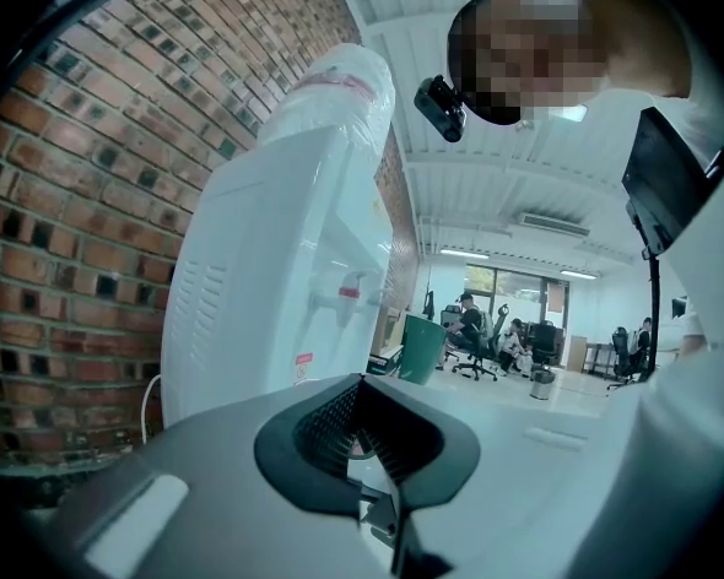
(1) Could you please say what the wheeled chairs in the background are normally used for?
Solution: They are normally used for sitting on while working at a desk.
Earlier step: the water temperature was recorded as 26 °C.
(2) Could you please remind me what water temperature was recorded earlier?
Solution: The water temperature recorded earlier was 26 °C.
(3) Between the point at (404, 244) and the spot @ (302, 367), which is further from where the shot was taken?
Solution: the point at (404, 244)
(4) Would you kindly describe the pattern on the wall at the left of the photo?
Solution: It has a brick pattern with reddish-brown and dark bricks separated by pale mortar lines.
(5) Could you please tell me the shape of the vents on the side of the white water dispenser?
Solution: Narrow, elongated slots
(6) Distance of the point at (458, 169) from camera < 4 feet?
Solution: no
